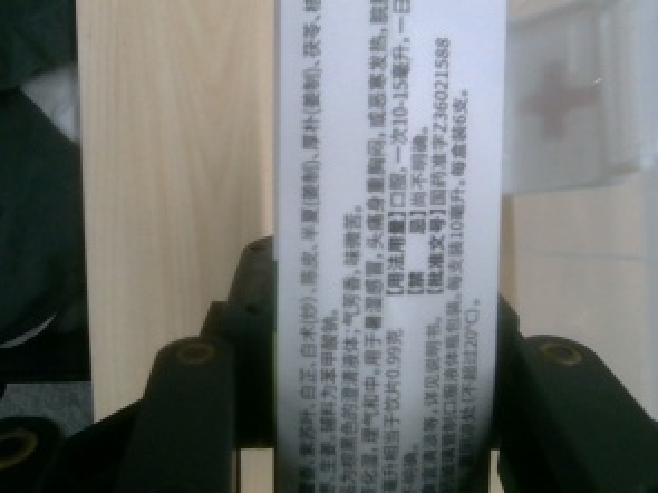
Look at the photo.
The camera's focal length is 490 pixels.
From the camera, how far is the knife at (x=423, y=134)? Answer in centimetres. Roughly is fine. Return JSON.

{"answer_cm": null}

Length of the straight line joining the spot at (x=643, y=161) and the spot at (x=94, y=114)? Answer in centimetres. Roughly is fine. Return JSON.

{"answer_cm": 29}

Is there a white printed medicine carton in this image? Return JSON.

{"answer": true}

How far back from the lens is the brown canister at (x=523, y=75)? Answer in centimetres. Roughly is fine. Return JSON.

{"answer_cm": null}

